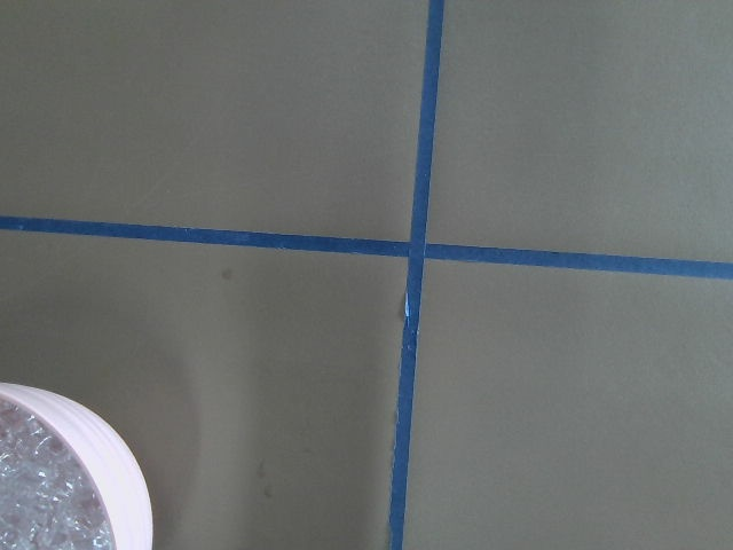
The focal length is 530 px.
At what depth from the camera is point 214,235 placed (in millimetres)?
371

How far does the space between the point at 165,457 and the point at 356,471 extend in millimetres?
135

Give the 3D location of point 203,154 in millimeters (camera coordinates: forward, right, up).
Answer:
(374, -116, 84)

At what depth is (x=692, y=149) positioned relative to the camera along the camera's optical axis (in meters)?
0.334

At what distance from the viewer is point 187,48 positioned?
37.8cm

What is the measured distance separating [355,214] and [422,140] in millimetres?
67

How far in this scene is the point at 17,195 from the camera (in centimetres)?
39.0

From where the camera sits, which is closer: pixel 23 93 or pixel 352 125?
pixel 352 125

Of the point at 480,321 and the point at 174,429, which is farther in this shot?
the point at 174,429

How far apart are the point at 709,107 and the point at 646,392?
0.606 ft

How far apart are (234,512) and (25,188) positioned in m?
0.279

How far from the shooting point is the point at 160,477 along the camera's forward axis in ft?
1.213

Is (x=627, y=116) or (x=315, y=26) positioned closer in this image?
(x=627, y=116)

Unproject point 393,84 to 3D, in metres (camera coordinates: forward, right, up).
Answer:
(0.359, 0.017, 0.128)

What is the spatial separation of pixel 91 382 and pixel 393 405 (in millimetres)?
217

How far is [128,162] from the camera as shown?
38.0 centimetres

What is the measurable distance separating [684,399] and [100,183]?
42.0 cm

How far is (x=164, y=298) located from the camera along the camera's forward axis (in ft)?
1.227

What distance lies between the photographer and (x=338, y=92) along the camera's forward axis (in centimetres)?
36.3

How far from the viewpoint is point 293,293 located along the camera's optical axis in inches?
14.28

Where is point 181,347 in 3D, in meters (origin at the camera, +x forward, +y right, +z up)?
(0.371, -0.131, -0.052)
